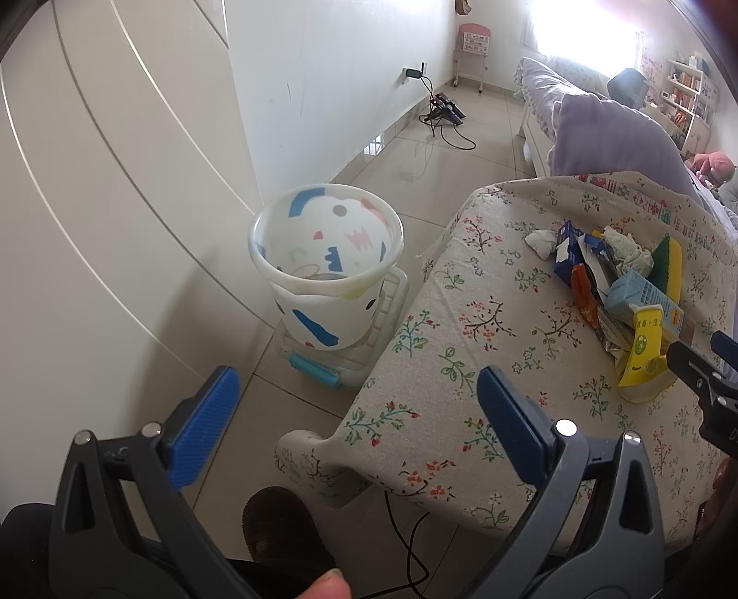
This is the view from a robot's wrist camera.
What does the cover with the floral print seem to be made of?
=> It seems to be made of fabric.
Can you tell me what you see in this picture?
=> I see a bedroom with a white patterned bin on the tiled floor, next to a surface draped in floral cloth that has a pile of packets and crumpled items on it.
What's the camera depth reading for the white patterned bin at (328,263)? Roughly is fine.
=> Around 50 centimetres.
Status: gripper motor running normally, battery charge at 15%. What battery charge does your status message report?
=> 15%
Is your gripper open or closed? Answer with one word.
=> Open
Could you tell me how far apart the spot at (360,350) and the white patterned bin at (328,263) really are? Roughly is fine.
=> Around 17 centimetres.
How far does the camera sit from the spot at pixel (441,503)? Roughly is fine.
=> Around 15 centimetres.
Say how far the spot at pixel (574,234) is from the spot at pixel (339,188). Roughly is fine.
=> Around 32 centimetres.
